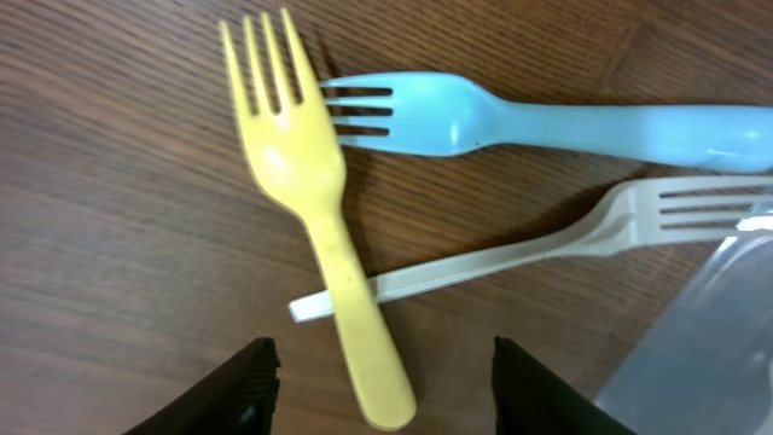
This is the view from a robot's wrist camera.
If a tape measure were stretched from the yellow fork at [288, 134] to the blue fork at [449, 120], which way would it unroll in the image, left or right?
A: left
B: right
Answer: B
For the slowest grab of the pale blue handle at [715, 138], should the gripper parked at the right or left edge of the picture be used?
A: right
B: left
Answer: B
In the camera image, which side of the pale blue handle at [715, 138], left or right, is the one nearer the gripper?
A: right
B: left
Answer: B
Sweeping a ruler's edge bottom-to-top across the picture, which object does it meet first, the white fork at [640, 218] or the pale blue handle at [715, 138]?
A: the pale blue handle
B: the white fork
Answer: B
